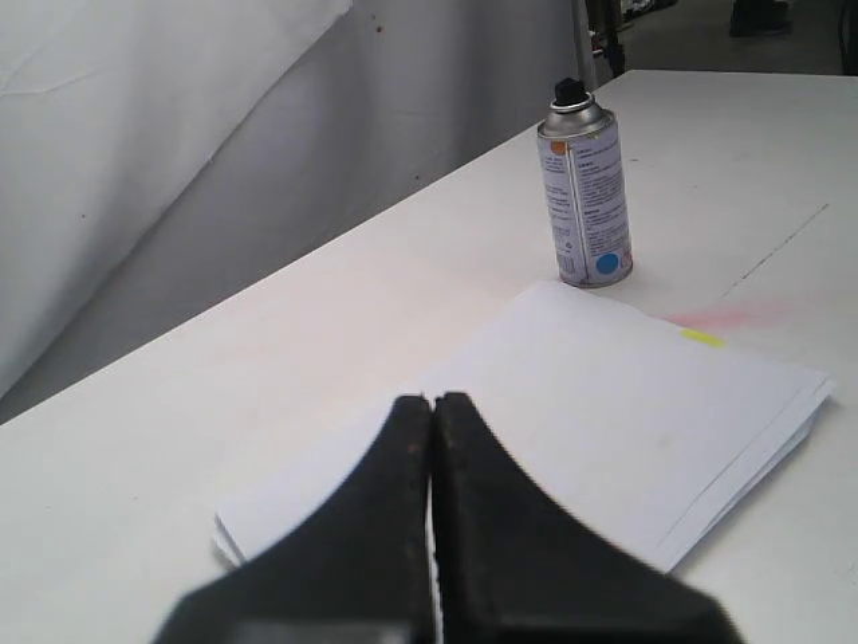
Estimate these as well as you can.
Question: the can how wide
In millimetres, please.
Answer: 58 millimetres

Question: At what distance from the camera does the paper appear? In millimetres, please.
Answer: 412 millimetres

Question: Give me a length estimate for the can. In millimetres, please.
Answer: 164 millimetres

